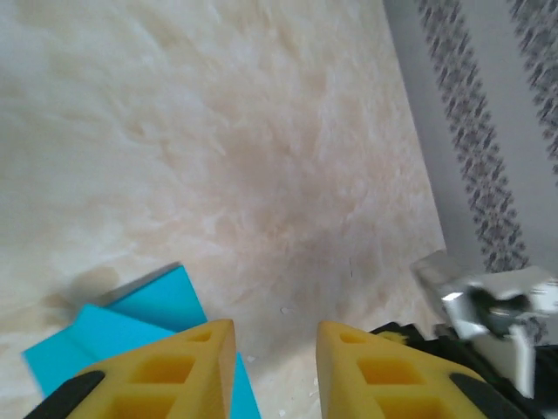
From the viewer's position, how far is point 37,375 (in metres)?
0.165

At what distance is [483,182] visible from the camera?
0.623m

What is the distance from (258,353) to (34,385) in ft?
0.485

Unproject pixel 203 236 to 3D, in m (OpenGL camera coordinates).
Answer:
(-0.051, -0.017, -0.251)

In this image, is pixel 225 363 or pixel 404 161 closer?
pixel 225 363

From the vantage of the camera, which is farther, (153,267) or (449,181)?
(449,181)

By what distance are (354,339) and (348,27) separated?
20.69 inches

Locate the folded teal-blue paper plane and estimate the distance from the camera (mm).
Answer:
[131, 327], 181 mm

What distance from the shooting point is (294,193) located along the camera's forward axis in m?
0.335

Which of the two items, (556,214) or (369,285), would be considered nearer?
(369,285)

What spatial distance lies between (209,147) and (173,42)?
0.283 feet

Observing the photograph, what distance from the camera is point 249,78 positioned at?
0.322m

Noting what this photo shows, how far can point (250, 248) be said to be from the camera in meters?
0.282

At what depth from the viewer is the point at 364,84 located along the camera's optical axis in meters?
0.503

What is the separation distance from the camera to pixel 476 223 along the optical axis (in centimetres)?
63.8

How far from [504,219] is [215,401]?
2.253 feet

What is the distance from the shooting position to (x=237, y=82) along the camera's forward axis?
30.9 centimetres

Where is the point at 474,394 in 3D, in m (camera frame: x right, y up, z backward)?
(0.034, -0.031, -0.058)
